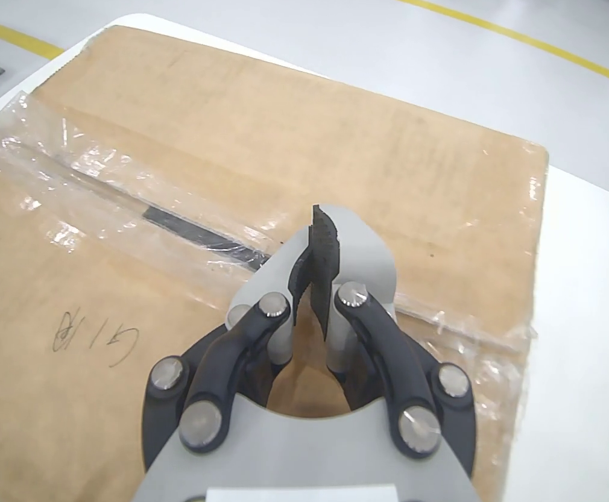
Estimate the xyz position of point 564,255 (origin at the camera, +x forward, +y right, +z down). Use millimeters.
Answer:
(297, 285, 7)

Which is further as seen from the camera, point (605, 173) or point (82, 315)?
point (605, 173)

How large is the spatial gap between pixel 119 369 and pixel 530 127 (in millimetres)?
1610

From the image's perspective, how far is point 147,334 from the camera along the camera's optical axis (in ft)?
0.372

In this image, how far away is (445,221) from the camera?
130 mm

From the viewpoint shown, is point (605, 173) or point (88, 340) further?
point (605, 173)

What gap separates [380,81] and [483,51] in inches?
26.36

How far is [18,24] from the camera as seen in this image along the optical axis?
1530 mm

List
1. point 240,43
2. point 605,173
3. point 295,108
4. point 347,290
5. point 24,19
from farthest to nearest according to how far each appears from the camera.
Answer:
point 24,19
point 240,43
point 605,173
point 295,108
point 347,290

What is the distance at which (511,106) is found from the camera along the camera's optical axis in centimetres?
121.5

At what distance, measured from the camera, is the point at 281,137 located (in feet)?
0.501

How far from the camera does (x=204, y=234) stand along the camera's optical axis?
12.9cm

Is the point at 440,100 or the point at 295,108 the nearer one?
the point at 295,108

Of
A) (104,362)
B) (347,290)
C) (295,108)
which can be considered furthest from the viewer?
(295,108)

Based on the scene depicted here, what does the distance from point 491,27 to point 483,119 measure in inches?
32.51

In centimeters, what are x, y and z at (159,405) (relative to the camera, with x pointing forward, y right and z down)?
(6.7, -3.3, 3.5)

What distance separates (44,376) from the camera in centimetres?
10.8

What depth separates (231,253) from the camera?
0.125 meters

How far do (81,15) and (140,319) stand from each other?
2.368m

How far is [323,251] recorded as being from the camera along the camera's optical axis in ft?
0.360

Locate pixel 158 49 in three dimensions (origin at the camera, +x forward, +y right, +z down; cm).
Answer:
(19.0, -10.4, -14.0)

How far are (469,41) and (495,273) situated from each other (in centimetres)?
190.3

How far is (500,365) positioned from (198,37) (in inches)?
23.24
